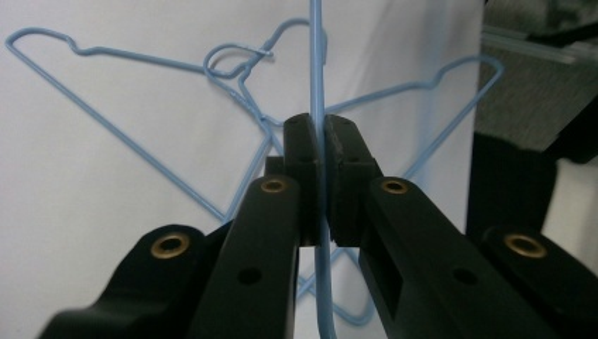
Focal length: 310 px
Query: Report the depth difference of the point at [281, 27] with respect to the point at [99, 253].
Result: ~0.084 m.
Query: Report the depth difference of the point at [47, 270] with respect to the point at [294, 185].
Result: ~0.125 m.
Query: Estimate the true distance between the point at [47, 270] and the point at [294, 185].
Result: ~0.220 m.
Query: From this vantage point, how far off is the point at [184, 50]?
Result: ~0.284 m.
